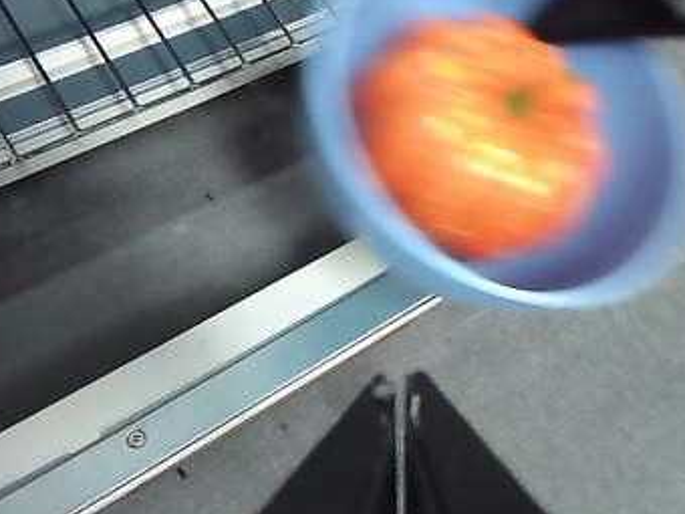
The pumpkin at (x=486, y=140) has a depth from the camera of 29.3 centimeters.
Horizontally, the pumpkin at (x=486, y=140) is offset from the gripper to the right.
